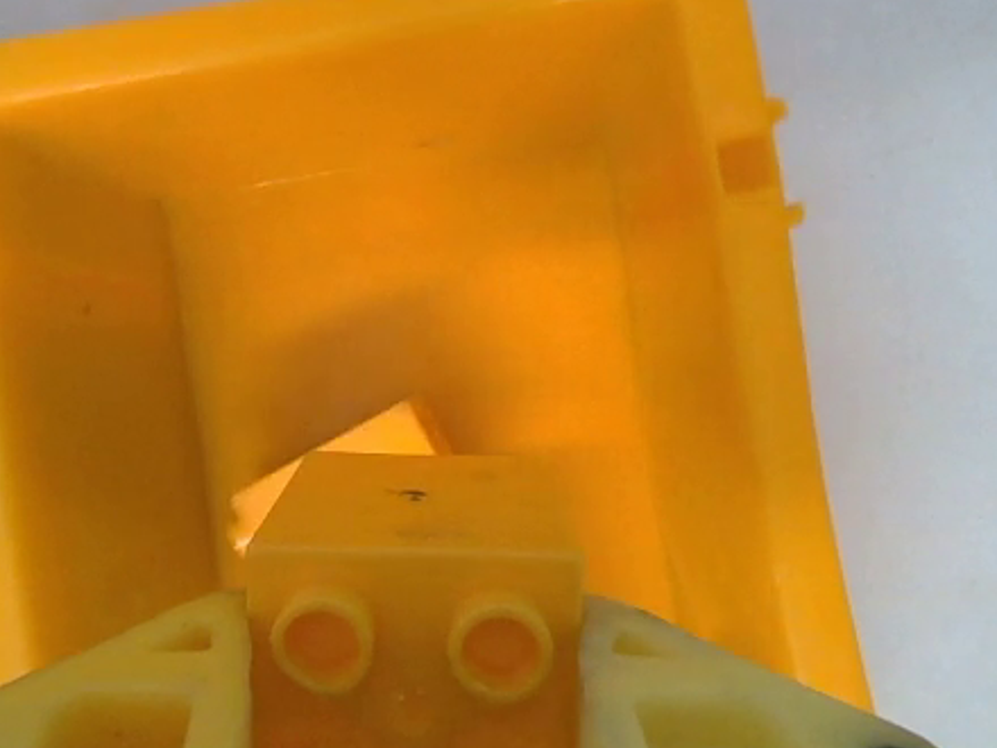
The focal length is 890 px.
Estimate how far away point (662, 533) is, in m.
0.185
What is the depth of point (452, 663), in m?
0.078
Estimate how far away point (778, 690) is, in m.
0.072
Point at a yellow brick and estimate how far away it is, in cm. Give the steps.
Pixel: (411, 579)
Edge pixels: (255, 656), (574, 662)
Size in the image = sqrt((574 - 255)^2 + (662 - 656)^2) = 319 px
Physical size: about 2.8 cm
Depth = focal length * physical size / size in the image = 890 * 2.8 / 319 = 7.8 cm
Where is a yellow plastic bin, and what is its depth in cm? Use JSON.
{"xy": [476, 187], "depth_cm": 19.1}
